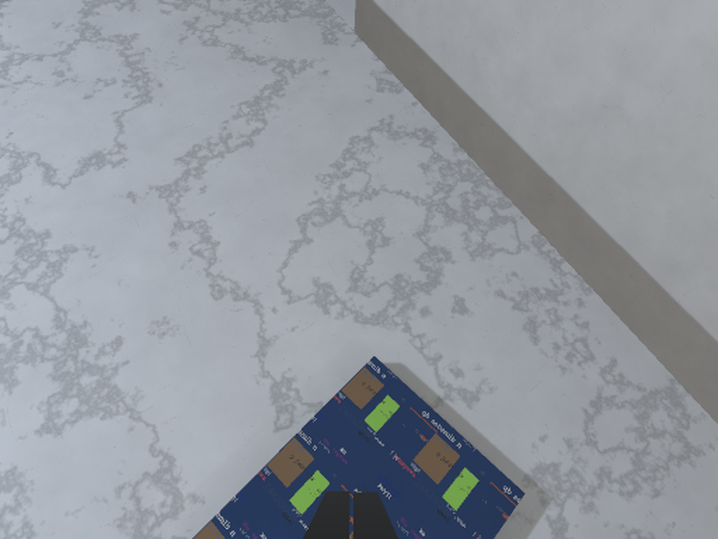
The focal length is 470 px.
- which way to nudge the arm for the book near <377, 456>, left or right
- right
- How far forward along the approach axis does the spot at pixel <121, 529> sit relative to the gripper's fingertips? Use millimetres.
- 230 mm or so.
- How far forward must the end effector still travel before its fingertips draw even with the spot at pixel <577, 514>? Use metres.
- 0.248 m or so.
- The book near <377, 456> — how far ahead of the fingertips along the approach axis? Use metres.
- Roughly 0.247 m ahead of the tips.
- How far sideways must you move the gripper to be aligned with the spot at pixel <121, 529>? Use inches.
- 6.9 in to the left, approximately.
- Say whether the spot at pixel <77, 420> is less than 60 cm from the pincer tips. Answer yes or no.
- yes
